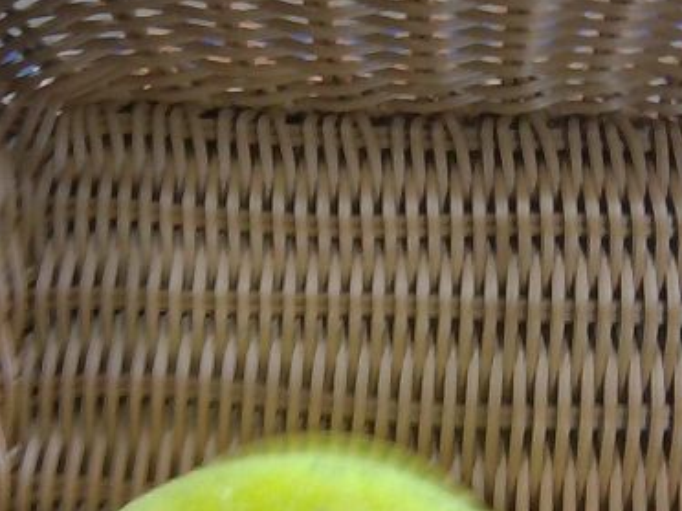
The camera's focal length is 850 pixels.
### depth of pixel x=567, y=72
A. 0.201 m B. 0.298 m
A. 0.201 m

### Report the depth value at pixel x=360, y=491.
A. 0.291 m B. 0.158 m
B. 0.158 m

### is the camera less than 0.33 m away from pixel x=187, y=217
A. Yes B. No
A. Yes

### Checking: how far is pixel x=272, y=264 from pixel x=246, y=65?
A. 0.049 m B. 0.090 m
A. 0.049 m

### How far is pixel x=272, y=264 from me, looking through this camera?
A. 0.215 m B. 0.452 m C. 0.312 m D. 0.148 m
A. 0.215 m

### What's the depth to pixel x=246, y=65?
A. 0.382 m B. 0.208 m
B. 0.208 m

